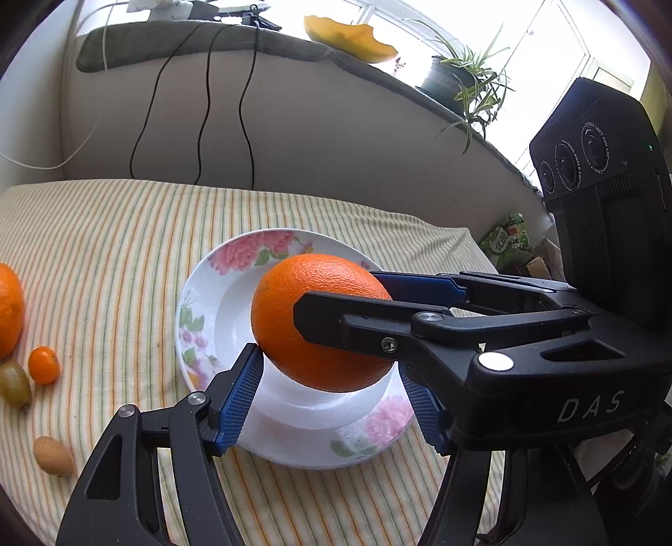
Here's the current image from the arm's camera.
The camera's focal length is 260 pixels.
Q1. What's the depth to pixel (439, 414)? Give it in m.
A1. It's 0.067 m away.

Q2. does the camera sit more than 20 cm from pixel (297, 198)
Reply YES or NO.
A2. YES

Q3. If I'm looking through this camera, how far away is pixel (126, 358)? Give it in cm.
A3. Pixel (126, 358) sits about 12.4 cm away.

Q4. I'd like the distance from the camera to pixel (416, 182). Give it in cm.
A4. About 54.0 cm.

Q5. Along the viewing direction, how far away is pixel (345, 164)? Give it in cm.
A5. Close to 46.3 cm.

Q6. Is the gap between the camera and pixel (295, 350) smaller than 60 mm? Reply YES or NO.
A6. NO

